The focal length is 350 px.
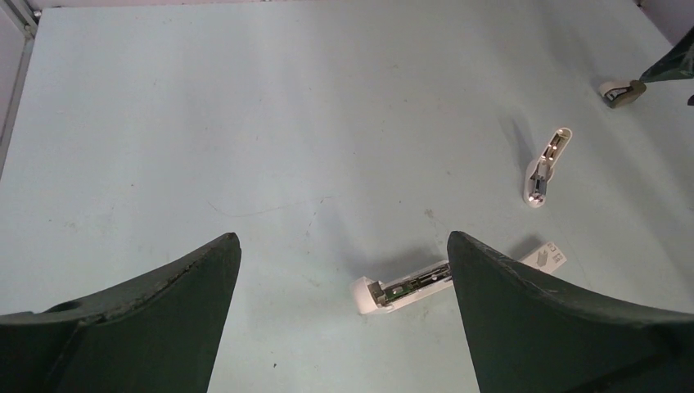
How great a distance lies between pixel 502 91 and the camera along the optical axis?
0.57 metres

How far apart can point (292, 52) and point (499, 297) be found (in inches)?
21.25

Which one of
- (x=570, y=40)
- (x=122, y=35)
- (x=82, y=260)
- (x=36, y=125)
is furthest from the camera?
(x=570, y=40)

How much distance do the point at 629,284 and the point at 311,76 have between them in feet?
1.69

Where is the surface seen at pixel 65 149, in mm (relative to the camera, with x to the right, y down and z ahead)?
(-355, -60, 434)

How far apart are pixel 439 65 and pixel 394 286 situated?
390 millimetres

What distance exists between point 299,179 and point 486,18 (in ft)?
1.61

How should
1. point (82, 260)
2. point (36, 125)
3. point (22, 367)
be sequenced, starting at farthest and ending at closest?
1. point (36, 125)
2. point (82, 260)
3. point (22, 367)

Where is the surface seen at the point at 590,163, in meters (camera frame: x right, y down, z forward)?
(0.360, -0.051, 0.520)

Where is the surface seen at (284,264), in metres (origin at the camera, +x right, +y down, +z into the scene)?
(-0.074, 0.077, 0.400)

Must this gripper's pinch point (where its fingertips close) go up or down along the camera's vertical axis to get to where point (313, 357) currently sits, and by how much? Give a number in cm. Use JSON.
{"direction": "down", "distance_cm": 14.7}

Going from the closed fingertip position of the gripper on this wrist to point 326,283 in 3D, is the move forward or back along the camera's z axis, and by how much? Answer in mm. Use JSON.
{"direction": "forward", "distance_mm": 247}

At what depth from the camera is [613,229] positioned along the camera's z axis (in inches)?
18.60

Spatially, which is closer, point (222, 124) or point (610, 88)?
point (222, 124)

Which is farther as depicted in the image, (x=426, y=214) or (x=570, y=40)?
(x=570, y=40)

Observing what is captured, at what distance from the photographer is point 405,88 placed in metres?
0.55

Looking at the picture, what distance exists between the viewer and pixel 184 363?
98 millimetres

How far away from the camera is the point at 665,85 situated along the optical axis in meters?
0.62

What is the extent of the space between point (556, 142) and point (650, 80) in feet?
0.50

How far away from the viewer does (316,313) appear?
380 mm

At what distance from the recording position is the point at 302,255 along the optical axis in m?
0.41

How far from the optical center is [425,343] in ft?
1.24

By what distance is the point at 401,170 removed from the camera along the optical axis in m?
0.48

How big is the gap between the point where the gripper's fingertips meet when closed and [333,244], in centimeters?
27.2

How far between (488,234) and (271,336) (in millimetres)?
289

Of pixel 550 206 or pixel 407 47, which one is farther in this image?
pixel 407 47

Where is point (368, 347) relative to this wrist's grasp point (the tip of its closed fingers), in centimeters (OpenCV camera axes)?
(2.3, 14.1, 22.1)
